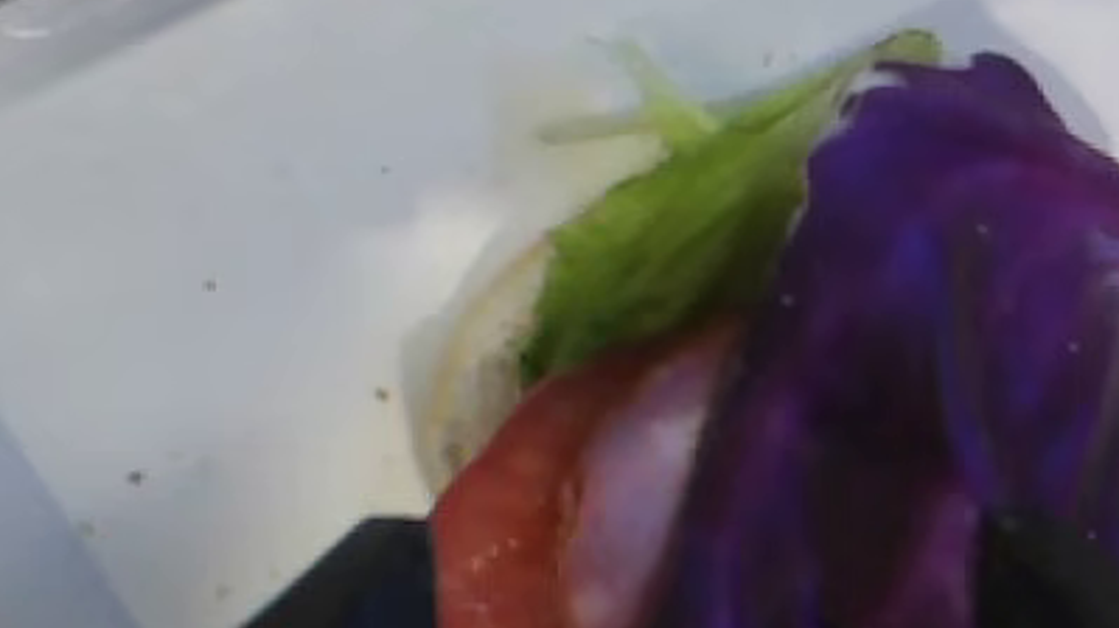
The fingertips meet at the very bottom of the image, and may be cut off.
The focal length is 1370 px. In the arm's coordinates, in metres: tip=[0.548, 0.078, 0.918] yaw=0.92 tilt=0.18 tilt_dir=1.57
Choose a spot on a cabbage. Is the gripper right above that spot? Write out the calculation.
Cabbage: pixel (949, 416)
Spot straight below the gripper: (659, 466)
Error right in the image ≈ 0.030 m
Error up in the image ≈ 0.007 m
Image right, in the arm's axes = (cos(yaw), sin(yaw)) = (cos(0.92), sin(0.92)) = (0.606, 0.796)
Image up, in the arm's axes = (-sin(yaw), cos(yaw)) = (-0.796, 0.606)
Move = error right * image right + error up * image up = 0.030 * (0.606, 0.796) + 0.007 * (-0.796, 0.606) = (0.013, 0.028) m
New position = tip + move = (0.548, 0.078) + (0.013, 0.028) = (0.561, 0.106) m
Length of the move = sqrt(0.013^2 + 0.028^2) = 0.031 m
Lined up (within 0.02 m)? 0.031 >= 0.02, so no
